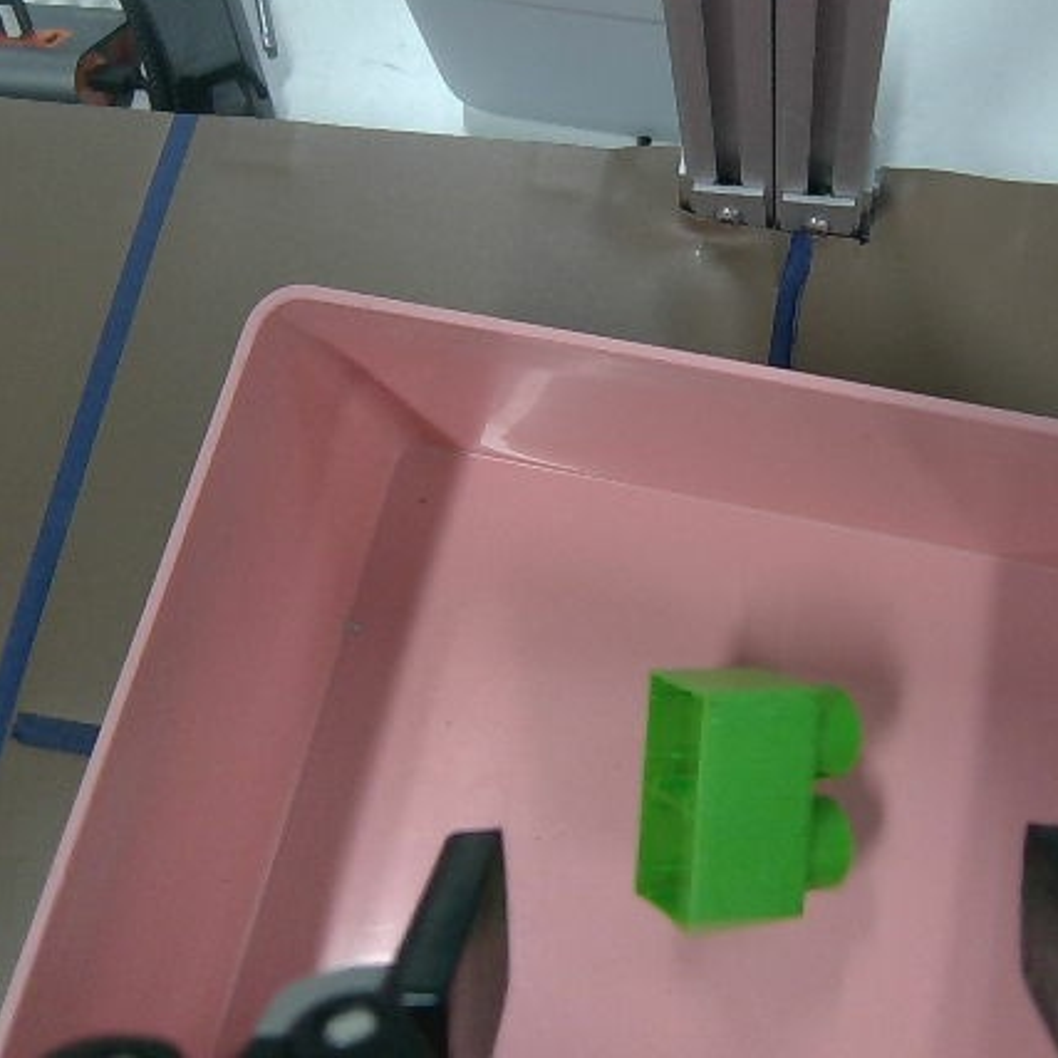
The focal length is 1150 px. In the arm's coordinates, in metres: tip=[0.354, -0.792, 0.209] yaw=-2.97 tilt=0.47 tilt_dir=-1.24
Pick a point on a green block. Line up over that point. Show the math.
Green block: at (739, 836)
Spot straight below the gripper: (776, 893)
Gap right in the image ≈ -0.010 m
Gap up in the image ≈ 0.015 m
Image right, in the arm's axes = (cos(yaw), sin(yaw)) = (cos(-2.97), sin(-2.97)) = (-0.985, -0.171)
Image up, in the arm's axes = (-sin(yaw), cos(yaw)) = (0.171, -0.985)
Move = gap right × image right + gap up × image up = -0.010 × (-0.985, -0.171) + 0.015 × (0.171, -0.985) = (0.012, -0.013) m
New position = tip + move = (0.354, -0.792) + (0.012, -0.013) = (0.366, -0.805) m
Length of the move = √(0.012² + (-0.013)²) = 0.018 m
Lined up before the move (within 0.02 m)? 0.018 < 0.02, so yes
